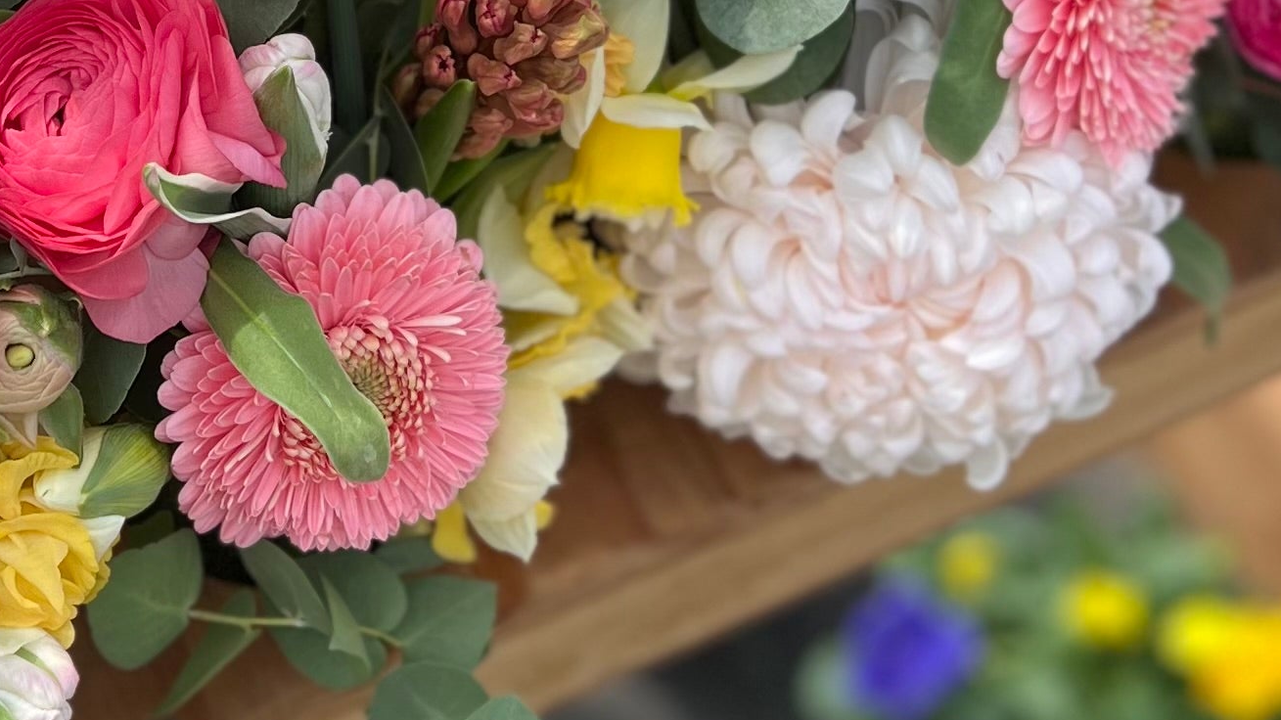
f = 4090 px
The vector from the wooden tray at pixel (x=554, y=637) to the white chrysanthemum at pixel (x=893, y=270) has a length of 142 mm.
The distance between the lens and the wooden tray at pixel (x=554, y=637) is 867 mm.
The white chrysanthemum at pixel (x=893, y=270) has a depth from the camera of 768 mm.
